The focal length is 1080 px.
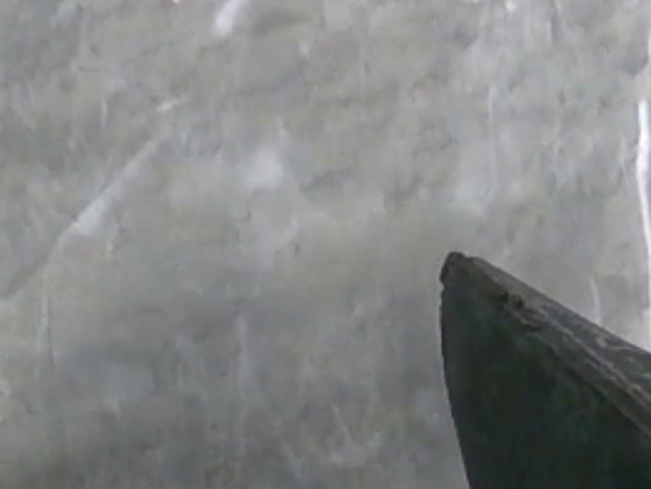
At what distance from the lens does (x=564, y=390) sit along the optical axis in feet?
0.36

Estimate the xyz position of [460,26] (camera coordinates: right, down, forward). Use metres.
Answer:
(0.024, -0.040, 0.200)

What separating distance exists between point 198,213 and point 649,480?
106mm

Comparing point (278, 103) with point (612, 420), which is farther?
point (278, 103)

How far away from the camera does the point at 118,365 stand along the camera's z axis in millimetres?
176

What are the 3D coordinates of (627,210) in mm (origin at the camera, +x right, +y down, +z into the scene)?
(52, -6, 200)

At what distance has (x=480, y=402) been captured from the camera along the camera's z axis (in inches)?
5.39

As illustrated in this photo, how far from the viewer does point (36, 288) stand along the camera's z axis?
0.18 m

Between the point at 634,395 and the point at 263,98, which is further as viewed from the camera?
the point at 263,98

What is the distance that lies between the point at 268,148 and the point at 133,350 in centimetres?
4.2

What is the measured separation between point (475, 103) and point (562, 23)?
2.4 centimetres

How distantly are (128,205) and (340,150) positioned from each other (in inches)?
1.52

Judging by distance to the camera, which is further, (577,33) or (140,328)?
(577,33)

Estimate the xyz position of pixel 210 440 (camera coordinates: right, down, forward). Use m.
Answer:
(-0.019, 0.032, 0.177)

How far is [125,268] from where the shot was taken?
17.9cm

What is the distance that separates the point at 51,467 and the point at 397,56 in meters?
0.09

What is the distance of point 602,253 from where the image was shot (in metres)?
0.20

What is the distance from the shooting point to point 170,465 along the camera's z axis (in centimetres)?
17.5

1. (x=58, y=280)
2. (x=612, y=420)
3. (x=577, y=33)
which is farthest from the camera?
(x=577, y=33)

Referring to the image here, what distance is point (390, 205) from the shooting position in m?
0.19

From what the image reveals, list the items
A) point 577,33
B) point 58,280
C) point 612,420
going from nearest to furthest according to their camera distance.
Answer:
point 612,420 < point 58,280 < point 577,33

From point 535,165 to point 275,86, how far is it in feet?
0.16

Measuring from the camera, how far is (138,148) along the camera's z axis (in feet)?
0.60
